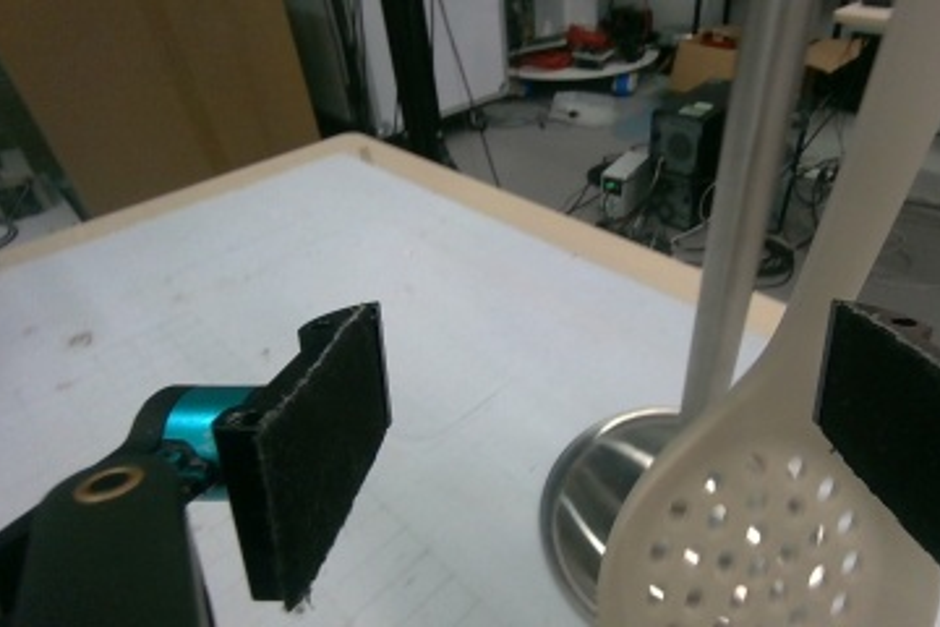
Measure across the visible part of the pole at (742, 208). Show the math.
True size: about 1.6 cm
Edges: (716, 203), (767, 214)
Size in the image = sqrt((767 - 716)^2 + (214 - 203)^2) = 52 px
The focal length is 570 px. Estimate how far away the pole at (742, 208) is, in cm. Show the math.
Distance from the camera = focal length * true size / size in the image = 570 * 1.6 / 52 = 17.5 cm
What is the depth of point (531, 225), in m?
0.553
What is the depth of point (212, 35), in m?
1.657
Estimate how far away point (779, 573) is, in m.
0.151
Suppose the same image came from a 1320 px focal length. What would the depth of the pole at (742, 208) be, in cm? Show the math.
Distance from the camera = focal length * true size / size in the image = 1320 * 1.6 / 52 = 40.6 cm
